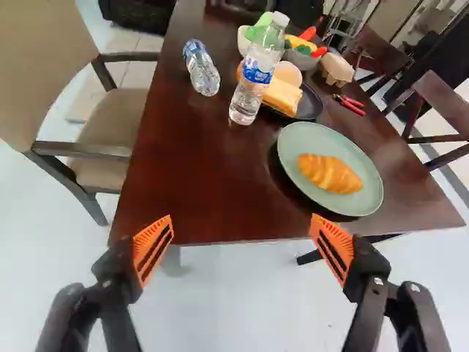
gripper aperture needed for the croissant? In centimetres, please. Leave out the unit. 6.9
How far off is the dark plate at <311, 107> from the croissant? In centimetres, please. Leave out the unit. 28.1
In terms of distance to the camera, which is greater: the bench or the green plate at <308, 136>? green plate
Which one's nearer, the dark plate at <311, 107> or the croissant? croissant
